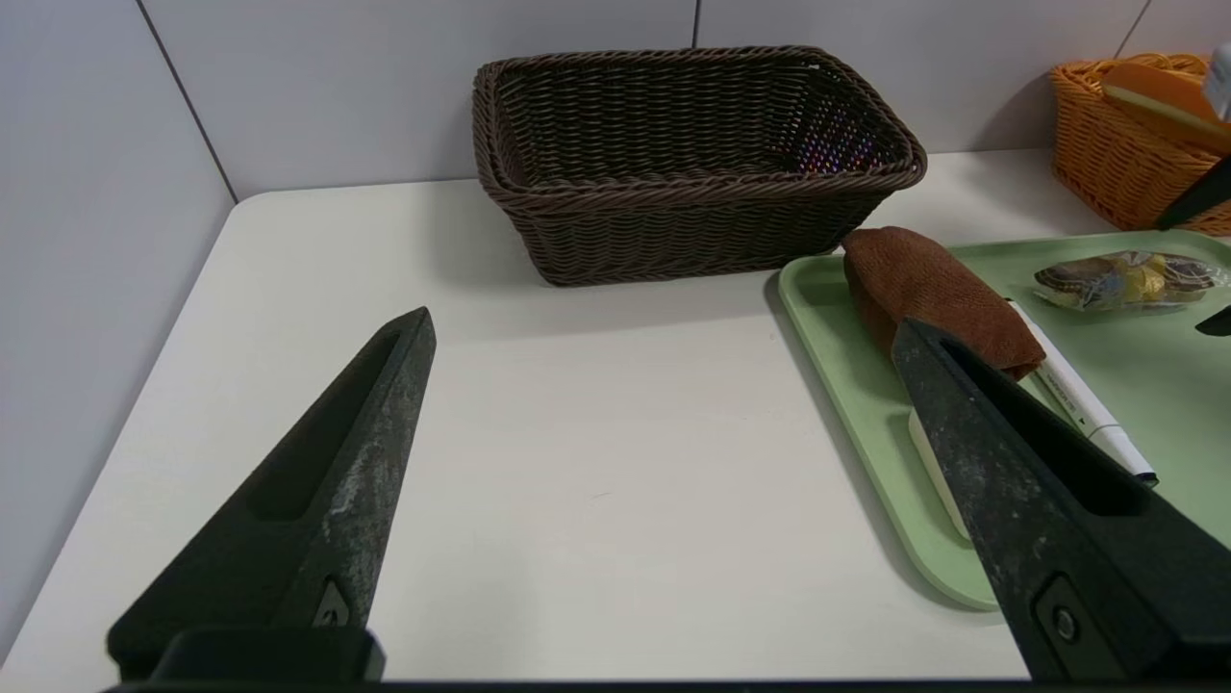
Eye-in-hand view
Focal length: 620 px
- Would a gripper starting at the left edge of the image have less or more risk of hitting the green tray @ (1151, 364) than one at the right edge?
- less
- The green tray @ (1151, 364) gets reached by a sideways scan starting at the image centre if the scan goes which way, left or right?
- right
